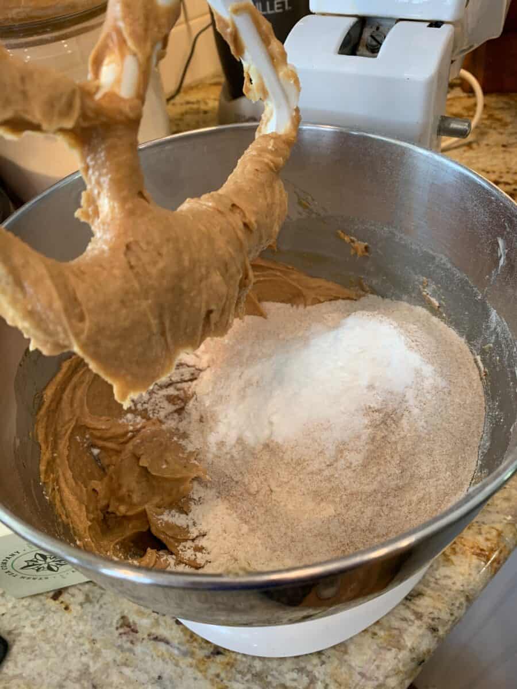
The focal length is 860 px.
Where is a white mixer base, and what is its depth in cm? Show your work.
Pixel: (304, 630)
Edge pixels: (191, 630), (424, 572)
Apparent size = sqrt((424 - 191)^2 + (630 - 572)^2) = 240 px
True size ≈ 11.0 cm
Depth = focal length * true size / apparent size = 860 * 11.0 / 240 = 39.4 cm
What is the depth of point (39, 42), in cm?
48.8
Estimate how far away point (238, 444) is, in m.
0.457
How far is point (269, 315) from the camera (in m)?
0.531
